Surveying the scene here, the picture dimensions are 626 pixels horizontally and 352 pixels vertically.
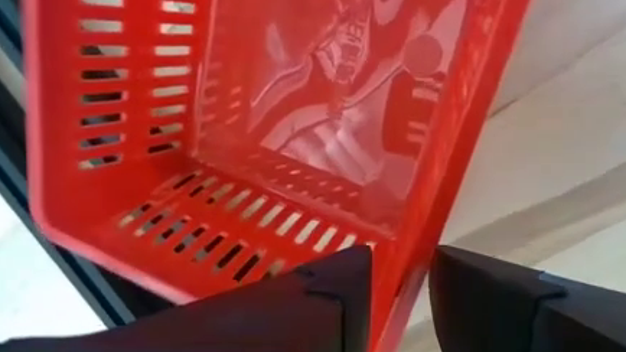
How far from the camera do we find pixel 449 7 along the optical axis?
13.0 centimetres

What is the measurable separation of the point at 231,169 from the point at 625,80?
0.133 metres

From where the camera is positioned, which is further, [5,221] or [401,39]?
[5,221]

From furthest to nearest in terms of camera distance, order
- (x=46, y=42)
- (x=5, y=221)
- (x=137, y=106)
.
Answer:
(x=5, y=221) → (x=137, y=106) → (x=46, y=42)

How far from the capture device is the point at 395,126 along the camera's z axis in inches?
5.84

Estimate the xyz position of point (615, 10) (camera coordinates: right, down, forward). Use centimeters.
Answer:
(8.3, -4.5, 12.0)

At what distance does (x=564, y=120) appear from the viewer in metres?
0.134

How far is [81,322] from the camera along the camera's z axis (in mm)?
261

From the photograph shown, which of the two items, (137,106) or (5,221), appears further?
(5,221)

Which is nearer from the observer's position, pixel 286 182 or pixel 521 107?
pixel 521 107

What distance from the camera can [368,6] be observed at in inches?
5.49

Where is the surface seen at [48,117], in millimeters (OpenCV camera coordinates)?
(-71, -16, 133)

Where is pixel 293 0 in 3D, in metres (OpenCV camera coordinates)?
(-0.006, -0.055, 0.149)

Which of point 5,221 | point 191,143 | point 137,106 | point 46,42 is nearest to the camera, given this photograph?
point 46,42

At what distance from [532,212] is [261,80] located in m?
0.101

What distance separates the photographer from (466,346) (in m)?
0.076

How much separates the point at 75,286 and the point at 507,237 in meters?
0.201

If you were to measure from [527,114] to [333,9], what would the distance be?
68 mm

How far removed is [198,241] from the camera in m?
0.149

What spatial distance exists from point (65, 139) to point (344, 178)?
0.277ft

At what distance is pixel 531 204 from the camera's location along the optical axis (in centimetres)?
14.6

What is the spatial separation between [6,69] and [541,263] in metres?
0.235

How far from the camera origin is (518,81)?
0.448ft
